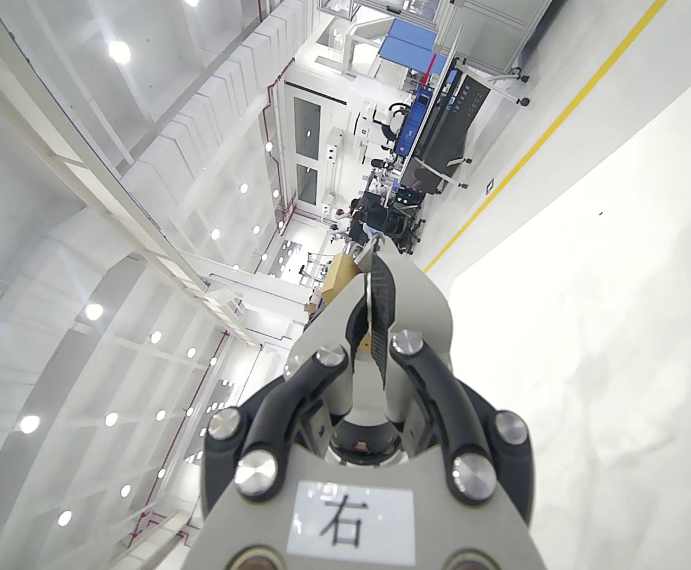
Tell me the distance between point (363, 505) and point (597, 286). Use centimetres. 37.3 cm
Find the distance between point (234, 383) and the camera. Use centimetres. 744.6 cm
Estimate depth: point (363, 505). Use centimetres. 6.7 cm
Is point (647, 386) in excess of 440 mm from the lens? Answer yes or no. no
